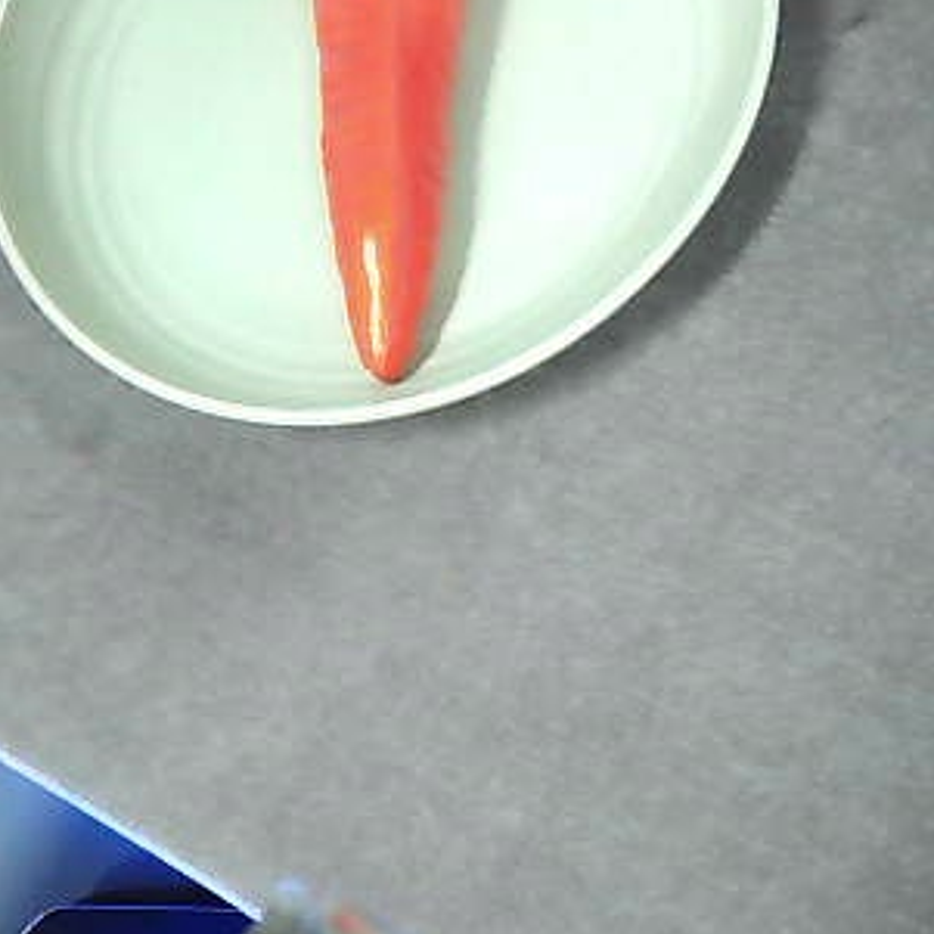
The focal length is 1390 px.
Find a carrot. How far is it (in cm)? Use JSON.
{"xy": [386, 110], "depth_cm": 33.8}
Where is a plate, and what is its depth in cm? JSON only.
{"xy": [172, 203], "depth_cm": 36.9}
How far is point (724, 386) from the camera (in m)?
0.323
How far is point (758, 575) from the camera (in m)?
0.310
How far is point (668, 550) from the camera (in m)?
0.317
